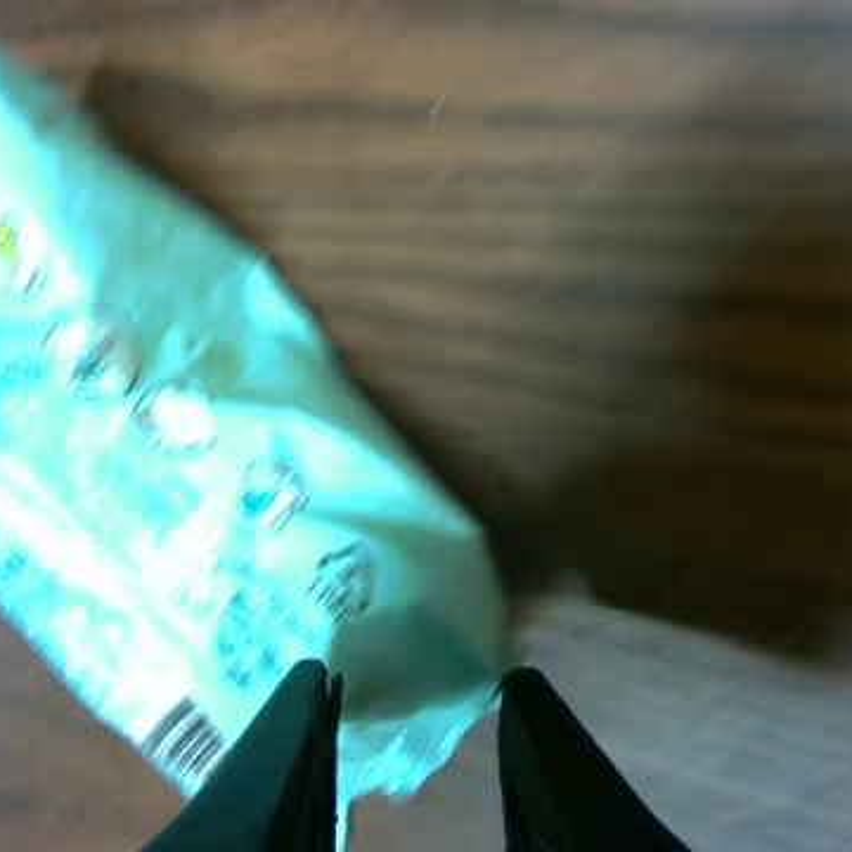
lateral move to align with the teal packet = Left 1.5 in.
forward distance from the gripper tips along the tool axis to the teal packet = 0.8 in.
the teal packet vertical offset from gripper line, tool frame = Up 1.0 in.
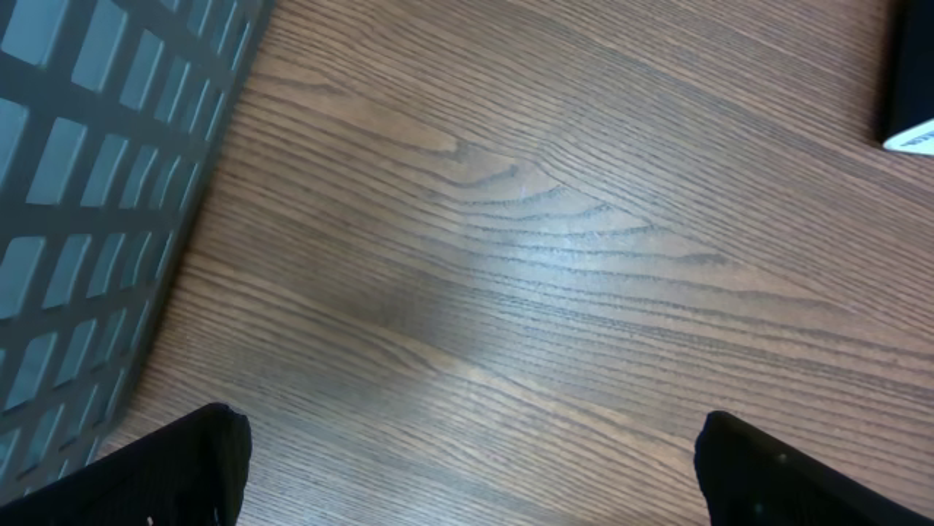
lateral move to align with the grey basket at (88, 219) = Left 5.1 in.
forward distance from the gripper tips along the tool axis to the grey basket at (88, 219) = 3.1 in.
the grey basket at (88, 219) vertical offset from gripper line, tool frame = Up 0.6 in.
